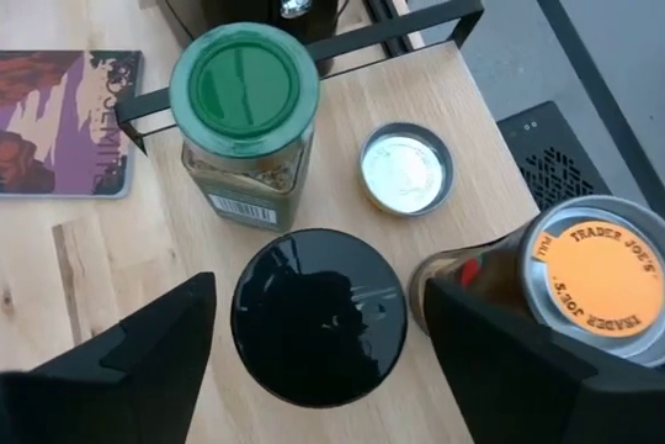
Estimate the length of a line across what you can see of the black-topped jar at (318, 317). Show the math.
Physical span ≈ 4.4 cm
Edge pixels: (318, 230), (318, 406)
Span in the image = 406 - 230 = 176 px
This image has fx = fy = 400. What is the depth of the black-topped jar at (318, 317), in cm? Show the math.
Depth = focal length * physical span / span in the image = 400 * 4.4 / 176 = 10.0 cm
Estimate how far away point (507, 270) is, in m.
0.116
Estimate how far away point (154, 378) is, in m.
0.067
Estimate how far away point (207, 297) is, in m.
0.093
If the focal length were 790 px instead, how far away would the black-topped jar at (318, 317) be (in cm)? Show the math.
Depth = focal length * physical span / span in the image = 790 * 4.4 / 176 = 19.8 cm
